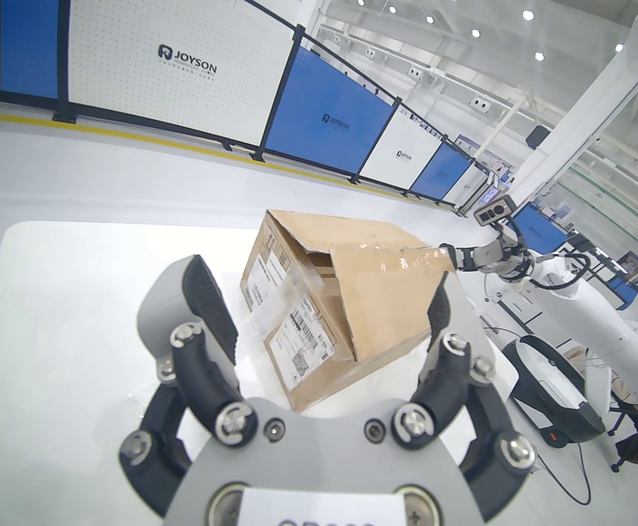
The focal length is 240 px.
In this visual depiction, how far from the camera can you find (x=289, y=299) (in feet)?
1.013

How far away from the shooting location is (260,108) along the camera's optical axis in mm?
2178

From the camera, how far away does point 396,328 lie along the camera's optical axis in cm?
28.4

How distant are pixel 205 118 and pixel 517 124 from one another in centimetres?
757.4

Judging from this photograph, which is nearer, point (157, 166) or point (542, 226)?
point (157, 166)

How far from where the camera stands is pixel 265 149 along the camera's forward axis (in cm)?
250.5

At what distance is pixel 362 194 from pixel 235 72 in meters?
2.024

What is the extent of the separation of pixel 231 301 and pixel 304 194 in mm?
2190

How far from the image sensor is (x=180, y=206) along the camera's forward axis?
4.820ft

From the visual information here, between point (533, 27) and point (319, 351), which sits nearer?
point (319, 351)

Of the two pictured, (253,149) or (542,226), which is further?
(542,226)

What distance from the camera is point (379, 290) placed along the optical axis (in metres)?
0.295

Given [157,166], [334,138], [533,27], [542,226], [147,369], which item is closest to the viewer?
[147,369]

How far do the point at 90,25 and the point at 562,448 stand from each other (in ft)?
13.602

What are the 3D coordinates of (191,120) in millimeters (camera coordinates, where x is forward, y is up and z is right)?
(1982, 1232, -1155)

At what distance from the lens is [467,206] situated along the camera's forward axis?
597.4 cm

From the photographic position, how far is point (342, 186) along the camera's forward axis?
3.186m

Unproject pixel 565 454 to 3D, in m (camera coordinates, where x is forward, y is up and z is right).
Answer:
(1.381, -1.289, 1.617)

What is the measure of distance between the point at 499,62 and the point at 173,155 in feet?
25.548

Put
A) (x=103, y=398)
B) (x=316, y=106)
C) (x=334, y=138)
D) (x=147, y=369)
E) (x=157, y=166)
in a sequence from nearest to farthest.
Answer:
1. (x=103, y=398)
2. (x=147, y=369)
3. (x=157, y=166)
4. (x=316, y=106)
5. (x=334, y=138)

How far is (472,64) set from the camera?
18.449 feet

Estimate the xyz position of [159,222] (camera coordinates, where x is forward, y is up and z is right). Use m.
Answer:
(1.299, 0.231, -0.928)

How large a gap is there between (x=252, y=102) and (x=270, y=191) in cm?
82.4
